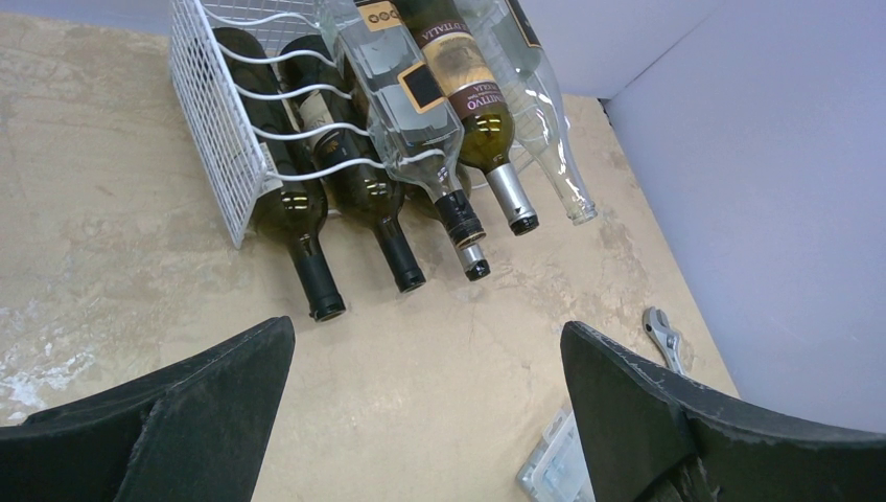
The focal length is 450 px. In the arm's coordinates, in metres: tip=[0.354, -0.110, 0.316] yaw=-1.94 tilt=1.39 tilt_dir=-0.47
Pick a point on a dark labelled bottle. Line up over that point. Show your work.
Dark labelled bottle: at (474, 266)
Going straight down, the gripper lands at: (265, 437)
Error right in the image ≈ 0.179 m
Error up in the image ≈ 0.186 m
Image right, in the arm's axes = (cos(yaw), sin(yaw)) = (cos(-1.94), sin(-1.94)) = (-0.361, -0.933)
Image up, in the arm's axes = (-sin(yaw), cos(yaw)) = (0.933, -0.361)
Move = error right × image right + error up × image up = 0.179 × (-0.361, -0.933) + 0.186 × (0.933, -0.361) = (0.109, -0.234) m
Goal = tip + move = (0.354, -0.110) + (0.109, -0.234) = (0.463, -0.344) m
Distance to move = √(0.109² + (-0.234)²) = 0.258 m
Lined up already (within 0.02 m)? 0.258 ≥ 0.02, so no
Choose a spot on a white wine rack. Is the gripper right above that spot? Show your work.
White wine rack: at (278, 20)
Going straight down, the gripper lands at: (265, 437)
Error right in the image ≈ -0.078 m (as if seen from straight overhead; perspective puts the point's pixel right of the landing spot)
Error up in the image ≈ 0.348 m
Image right, in the arm's axes = (cos(yaw), sin(yaw)) = (cos(-1.94), sin(-1.94)) = (-0.361, -0.933)
Image up, in the arm's axes = (-sin(yaw), cos(yaw)) = (0.933, -0.361)
Move = error right × image right + error up × image up = -0.078 × (-0.361, -0.933) + 0.348 × (0.933, -0.361) = (0.353, -0.053) m
Goal = tip + move = (0.354, -0.110) + (0.353, -0.053) = (0.707, -0.163) m
Distance to move = √(0.353² + (-0.053)²) = 0.357 m
Lined up (within 0.02 m)? 0.357 ≥ 0.02, so no
